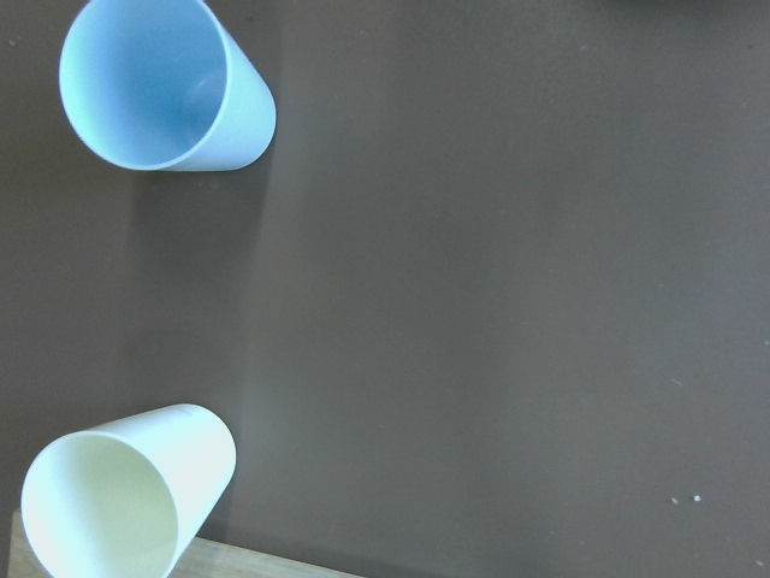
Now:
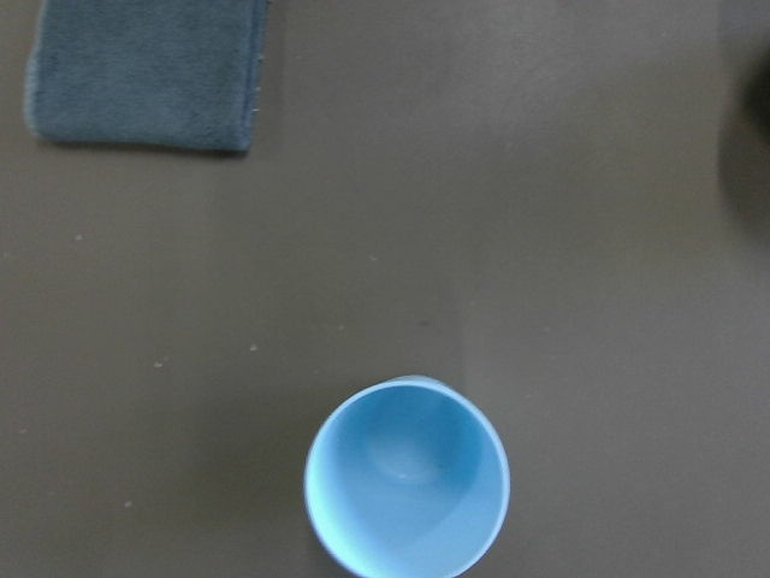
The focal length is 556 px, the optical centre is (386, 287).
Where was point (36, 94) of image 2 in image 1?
out of view
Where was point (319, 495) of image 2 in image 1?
[71, 86]
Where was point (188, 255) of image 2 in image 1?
out of view
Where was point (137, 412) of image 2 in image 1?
out of view
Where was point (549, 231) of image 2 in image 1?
out of view
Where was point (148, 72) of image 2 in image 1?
out of view
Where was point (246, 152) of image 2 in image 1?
out of view
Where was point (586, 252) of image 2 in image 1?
out of view
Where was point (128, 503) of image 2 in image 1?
out of view
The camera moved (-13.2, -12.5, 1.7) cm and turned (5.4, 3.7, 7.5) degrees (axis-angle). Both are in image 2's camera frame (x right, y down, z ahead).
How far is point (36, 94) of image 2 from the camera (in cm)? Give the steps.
In image 1: out of view, so can't triangulate
Estimated depth: about 30.0 cm
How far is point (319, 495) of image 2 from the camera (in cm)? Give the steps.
In image 1: (71, 86)
Lens distortion: small
Without the rotation = (71, 86) rotated by (-5.4, -3.7, -7.5) degrees = (10, 182)
Disparity in y = 182 - 495 = -313 px
Pixels from centre = 182 - 287 = -105 px
Depth = (focal length * move down - pixels from centre * move ahead) / disparity = (556 * (-12.5) - (-105) * 1.7) / (-313) = (-6950 - (-178.5)) / (-313) = -6771.5 / (-313) = 21.6 cm
